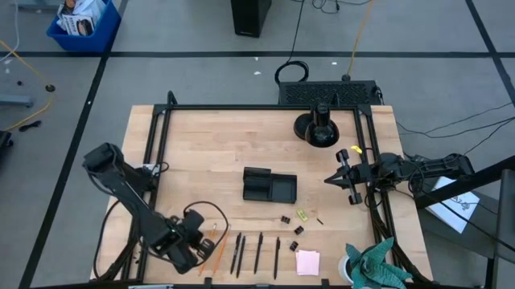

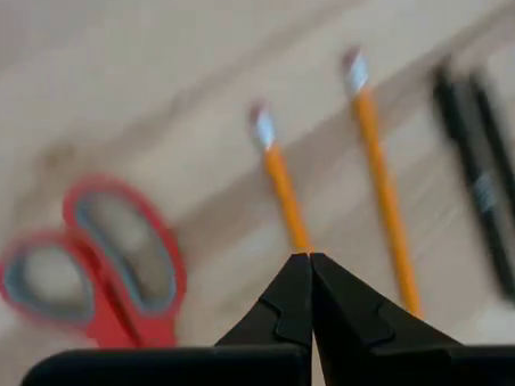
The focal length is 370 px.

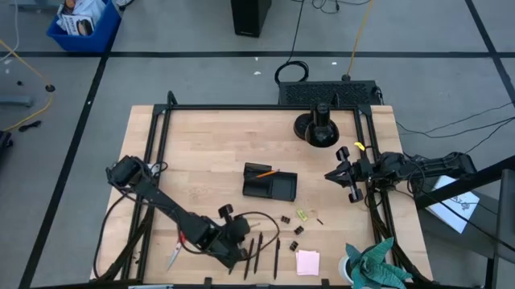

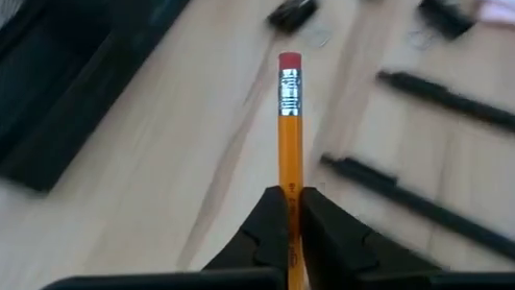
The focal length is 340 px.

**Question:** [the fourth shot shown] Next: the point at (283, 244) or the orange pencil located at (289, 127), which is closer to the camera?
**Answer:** the point at (283, 244)

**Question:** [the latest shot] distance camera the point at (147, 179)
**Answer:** ~19.5 centimetres

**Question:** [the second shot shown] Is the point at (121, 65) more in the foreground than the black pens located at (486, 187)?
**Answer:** yep

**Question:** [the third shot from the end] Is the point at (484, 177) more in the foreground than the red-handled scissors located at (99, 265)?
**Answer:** nope

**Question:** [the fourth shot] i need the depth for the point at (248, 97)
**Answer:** ~20.9 centimetres

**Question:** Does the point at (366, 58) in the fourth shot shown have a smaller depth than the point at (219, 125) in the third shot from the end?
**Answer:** nope

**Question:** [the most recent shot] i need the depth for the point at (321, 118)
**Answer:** ~20.0 centimetres

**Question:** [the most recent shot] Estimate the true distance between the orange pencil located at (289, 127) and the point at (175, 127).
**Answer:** ~12.9 centimetres

